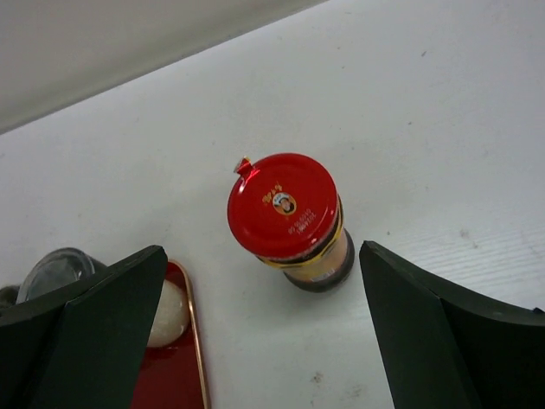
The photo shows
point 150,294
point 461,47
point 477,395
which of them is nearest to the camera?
point 477,395

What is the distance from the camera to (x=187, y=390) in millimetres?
299

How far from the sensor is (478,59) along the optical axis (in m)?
0.34

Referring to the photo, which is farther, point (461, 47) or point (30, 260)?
point (30, 260)

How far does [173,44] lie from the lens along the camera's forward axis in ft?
1.65

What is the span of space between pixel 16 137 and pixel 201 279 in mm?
422

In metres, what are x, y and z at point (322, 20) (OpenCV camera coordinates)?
(0.063, -0.235, 0.432)

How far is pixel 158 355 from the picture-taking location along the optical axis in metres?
0.32

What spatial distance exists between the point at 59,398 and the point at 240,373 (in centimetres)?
24.2

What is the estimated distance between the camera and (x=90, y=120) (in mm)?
491

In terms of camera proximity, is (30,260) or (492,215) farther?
(30,260)

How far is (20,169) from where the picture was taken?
49.7cm

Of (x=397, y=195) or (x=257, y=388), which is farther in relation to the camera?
(x=397, y=195)

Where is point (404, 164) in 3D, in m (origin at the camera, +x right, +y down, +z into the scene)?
(0.126, -0.038, 0.325)

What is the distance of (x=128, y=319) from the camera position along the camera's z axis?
0.366 feet

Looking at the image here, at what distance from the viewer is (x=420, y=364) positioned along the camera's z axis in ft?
0.29

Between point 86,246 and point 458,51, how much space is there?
18.45 inches

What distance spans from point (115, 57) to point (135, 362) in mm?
517

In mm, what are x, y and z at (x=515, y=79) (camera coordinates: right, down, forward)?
(234, -120, 325)

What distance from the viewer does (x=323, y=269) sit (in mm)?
239

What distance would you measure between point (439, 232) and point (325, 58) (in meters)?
0.24

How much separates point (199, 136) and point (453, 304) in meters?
0.38

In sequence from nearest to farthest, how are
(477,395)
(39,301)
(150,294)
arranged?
(477,395), (39,301), (150,294)
